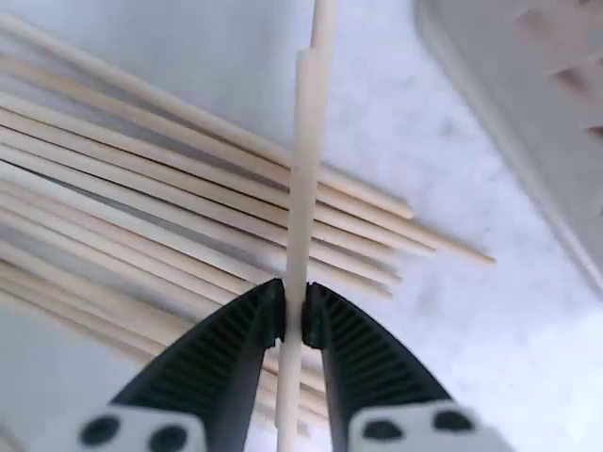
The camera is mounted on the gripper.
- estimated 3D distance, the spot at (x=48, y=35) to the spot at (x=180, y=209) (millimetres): 70
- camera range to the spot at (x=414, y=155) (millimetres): 148
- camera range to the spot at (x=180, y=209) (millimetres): 151
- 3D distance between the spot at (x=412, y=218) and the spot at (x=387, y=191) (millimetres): 13
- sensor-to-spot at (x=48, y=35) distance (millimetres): 139
